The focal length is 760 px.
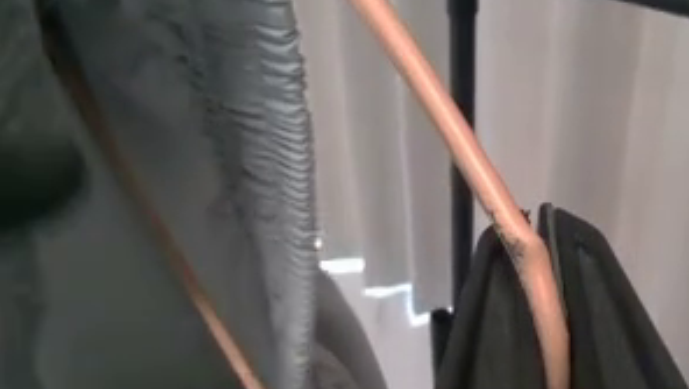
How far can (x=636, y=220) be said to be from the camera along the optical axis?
1.341 meters

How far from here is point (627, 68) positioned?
1.222 metres

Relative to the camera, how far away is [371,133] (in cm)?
174.9

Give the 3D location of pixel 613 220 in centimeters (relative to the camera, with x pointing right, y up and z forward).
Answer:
(50.5, -4.6, 135.7)

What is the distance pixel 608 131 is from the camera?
1.299m

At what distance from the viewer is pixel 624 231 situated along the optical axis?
135.4cm

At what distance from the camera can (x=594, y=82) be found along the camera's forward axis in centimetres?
127.0

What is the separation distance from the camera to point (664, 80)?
117.5cm

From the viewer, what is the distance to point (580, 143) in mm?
1342

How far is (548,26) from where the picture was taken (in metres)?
1.288
